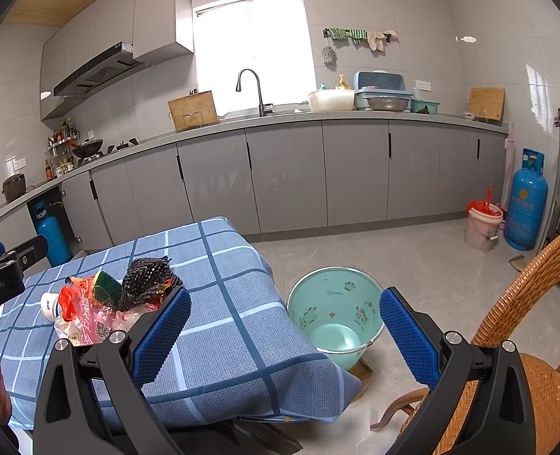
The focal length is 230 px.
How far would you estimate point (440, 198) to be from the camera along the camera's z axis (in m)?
1.356

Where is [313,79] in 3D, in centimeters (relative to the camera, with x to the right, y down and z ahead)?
(25.9, -115.6, 154.2)

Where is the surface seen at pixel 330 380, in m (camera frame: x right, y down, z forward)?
(0.067, 0.206, 0.258)

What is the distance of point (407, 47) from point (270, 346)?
2.295 meters

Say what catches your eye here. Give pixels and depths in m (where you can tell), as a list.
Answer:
- small white bottle (50, 307)
- pinkish bin (483, 227): 0.983 m
- blue gas cylinder (524, 202)
- wicker chair (537, 388)
- pale green bucket (334, 308): 0.601 m

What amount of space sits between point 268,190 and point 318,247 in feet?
1.484

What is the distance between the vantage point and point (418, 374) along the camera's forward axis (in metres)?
0.062

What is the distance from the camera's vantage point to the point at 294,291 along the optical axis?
1.638ft

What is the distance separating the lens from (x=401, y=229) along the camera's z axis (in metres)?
1.449

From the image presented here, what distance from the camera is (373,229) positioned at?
1480mm

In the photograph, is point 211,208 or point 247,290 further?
point 211,208

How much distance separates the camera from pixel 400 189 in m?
1.339

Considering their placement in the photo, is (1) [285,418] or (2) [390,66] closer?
(1) [285,418]

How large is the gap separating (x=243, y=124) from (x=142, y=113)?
46.92 inches

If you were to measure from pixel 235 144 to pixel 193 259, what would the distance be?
91.2cm

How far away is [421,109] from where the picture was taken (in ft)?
4.106

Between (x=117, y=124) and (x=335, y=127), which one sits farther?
(x=117, y=124)

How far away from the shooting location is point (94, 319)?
239 millimetres
